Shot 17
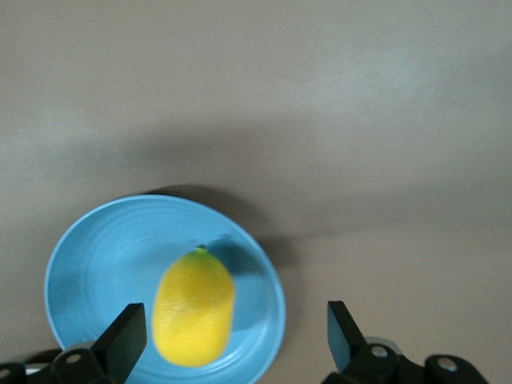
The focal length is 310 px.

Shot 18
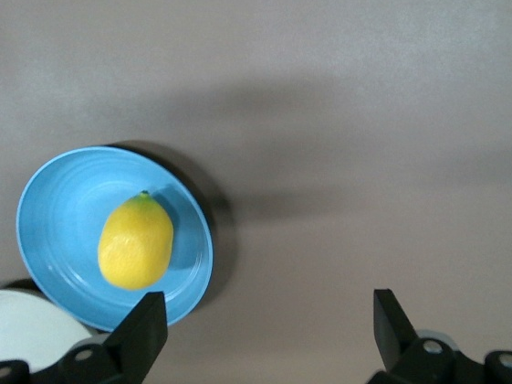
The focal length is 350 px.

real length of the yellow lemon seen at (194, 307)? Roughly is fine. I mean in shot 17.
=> 86 millimetres
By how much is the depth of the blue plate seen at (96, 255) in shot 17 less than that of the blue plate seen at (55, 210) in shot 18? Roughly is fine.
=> 93 millimetres
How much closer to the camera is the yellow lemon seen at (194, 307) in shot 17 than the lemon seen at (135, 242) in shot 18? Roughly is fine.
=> 89 millimetres
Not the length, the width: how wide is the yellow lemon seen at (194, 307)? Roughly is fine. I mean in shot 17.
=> 57 millimetres
